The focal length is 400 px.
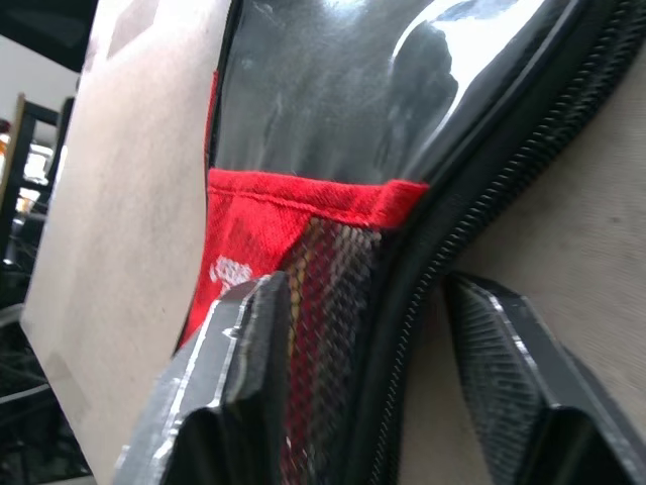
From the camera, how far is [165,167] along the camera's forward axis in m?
0.263

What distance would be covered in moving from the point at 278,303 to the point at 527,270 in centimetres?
5.8

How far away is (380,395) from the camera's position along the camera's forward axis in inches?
3.44

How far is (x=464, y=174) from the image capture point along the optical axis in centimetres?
7.9

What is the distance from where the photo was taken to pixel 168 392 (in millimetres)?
60

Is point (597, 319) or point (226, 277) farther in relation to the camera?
point (226, 277)

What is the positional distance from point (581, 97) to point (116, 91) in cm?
40.9

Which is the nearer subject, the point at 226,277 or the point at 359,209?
the point at 359,209

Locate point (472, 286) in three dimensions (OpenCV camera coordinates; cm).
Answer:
(3.1, 0.9, 7.9)

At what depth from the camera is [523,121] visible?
75 mm

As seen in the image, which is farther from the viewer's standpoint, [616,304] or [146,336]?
[146,336]

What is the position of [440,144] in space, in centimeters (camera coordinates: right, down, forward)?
(2.5, -2.0, 8.1)

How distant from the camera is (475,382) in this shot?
7.7 centimetres

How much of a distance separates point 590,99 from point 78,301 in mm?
397

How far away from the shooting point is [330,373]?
91 millimetres

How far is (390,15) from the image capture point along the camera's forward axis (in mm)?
107

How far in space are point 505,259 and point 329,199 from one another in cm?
4.4
